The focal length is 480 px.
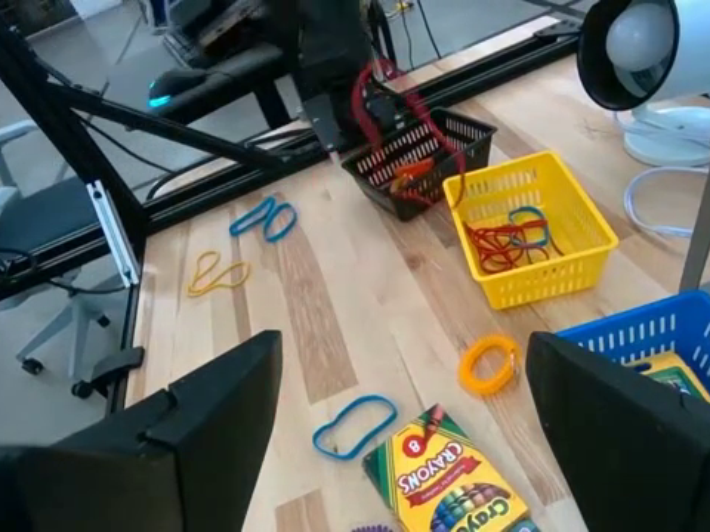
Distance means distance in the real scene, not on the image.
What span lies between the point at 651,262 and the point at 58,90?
68.0 cm

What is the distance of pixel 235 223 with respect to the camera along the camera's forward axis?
673 millimetres

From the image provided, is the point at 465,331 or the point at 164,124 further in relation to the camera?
the point at 164,124

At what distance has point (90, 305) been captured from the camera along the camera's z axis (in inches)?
81.21

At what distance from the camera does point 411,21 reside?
11.418 feet

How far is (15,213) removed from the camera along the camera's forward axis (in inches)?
72.72

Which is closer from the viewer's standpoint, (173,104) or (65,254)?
(65,254)

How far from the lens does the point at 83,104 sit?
60.5 centimetres

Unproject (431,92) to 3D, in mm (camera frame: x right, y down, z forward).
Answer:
(122, -277, 766)

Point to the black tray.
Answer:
(422, 160)

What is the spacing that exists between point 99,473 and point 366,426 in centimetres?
35.8

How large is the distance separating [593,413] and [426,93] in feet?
2.476

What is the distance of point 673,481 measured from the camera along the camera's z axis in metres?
0.063

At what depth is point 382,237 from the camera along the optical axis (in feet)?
1.823

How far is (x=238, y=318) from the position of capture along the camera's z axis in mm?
530

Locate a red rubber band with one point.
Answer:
(389,107)

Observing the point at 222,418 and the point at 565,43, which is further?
the point at 565,43

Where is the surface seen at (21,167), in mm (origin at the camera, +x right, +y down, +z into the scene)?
(-2354, -694, 3387)

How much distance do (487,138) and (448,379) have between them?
0.292 m
